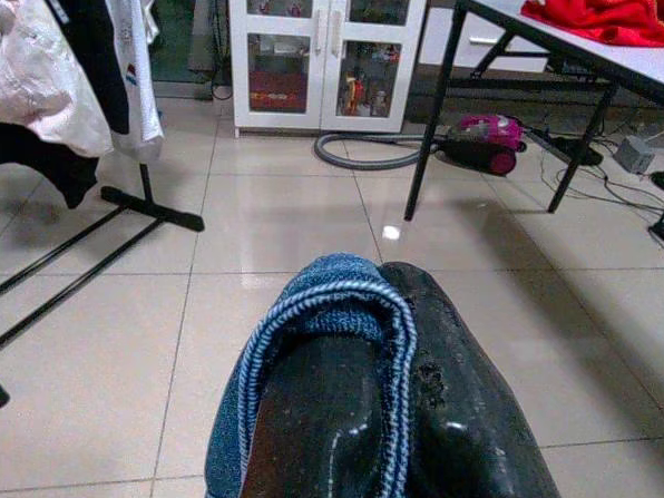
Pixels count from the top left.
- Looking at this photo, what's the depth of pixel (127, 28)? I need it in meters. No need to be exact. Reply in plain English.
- I'd say 0.89 m.
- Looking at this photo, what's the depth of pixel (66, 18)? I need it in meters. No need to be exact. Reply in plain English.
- I'd say 0.79 m.
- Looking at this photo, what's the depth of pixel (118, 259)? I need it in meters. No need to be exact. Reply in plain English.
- I'd say 1.20 m.
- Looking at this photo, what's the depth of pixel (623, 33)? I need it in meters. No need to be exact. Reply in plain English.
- I'd say 0.75 m.
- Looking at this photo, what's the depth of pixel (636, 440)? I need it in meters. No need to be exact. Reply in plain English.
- I'd say 0.93 m.
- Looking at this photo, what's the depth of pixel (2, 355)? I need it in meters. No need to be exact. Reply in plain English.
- I'd say 0.96 m.
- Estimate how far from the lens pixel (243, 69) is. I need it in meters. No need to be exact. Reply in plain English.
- Pixel (243, 69) sits about 1.61 m away.
